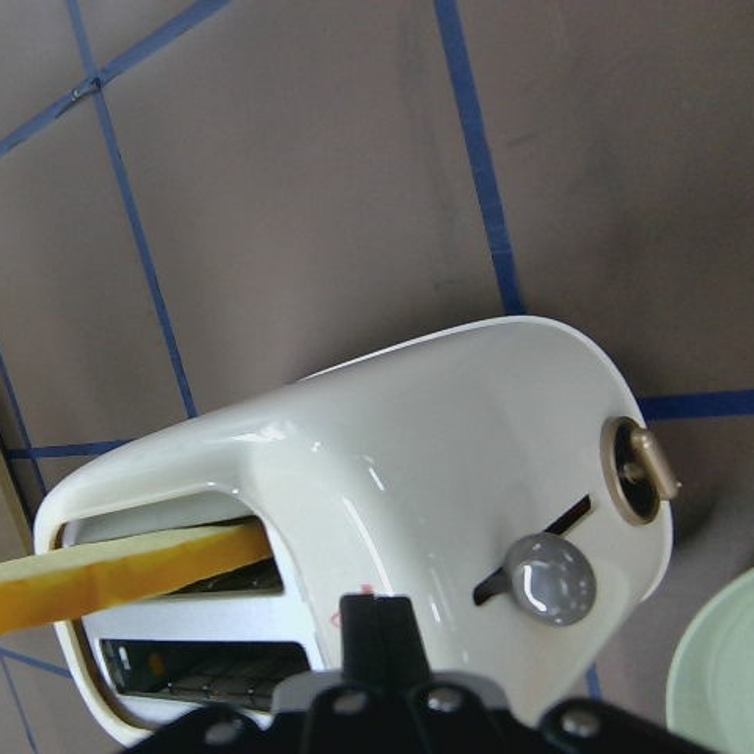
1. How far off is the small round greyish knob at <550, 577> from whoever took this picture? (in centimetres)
18.4 centimetres
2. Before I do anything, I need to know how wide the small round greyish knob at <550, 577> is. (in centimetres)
2.1 centimetres
